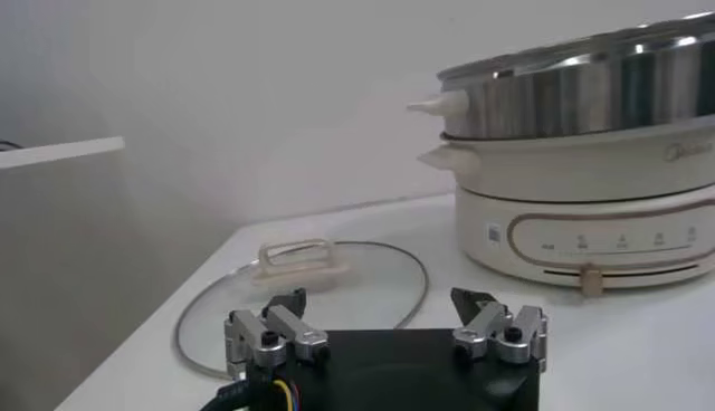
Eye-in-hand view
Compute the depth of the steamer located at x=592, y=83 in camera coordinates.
The depth of the steamer located at x=592, y=83 is 28.2 centimeters.
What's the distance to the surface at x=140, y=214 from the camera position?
The distance between the camera and the surface at x=140, y=214 comes out to 79.2 centimeters.
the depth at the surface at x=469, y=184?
The distance from the camera to the surface at x=469, y=184 is 40.1 centimeters.
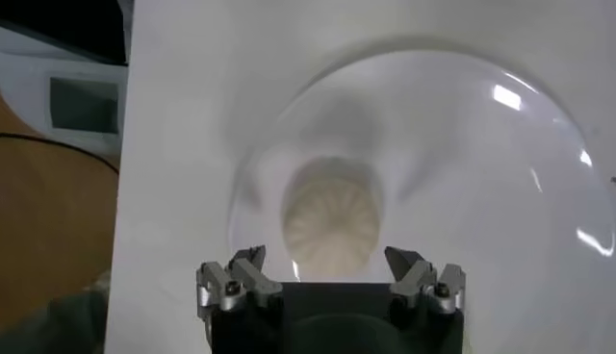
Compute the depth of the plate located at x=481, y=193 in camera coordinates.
The depth of the plate located at x=481, y=193 is 27.4 centimeters.
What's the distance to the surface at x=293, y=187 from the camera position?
The distance between the camera and the surface at x=293, y=187 comes out to 26.3 centimeters.
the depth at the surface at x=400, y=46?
The distance from the camera to the surface at x=400, y=46 is 27.3 centimeters.
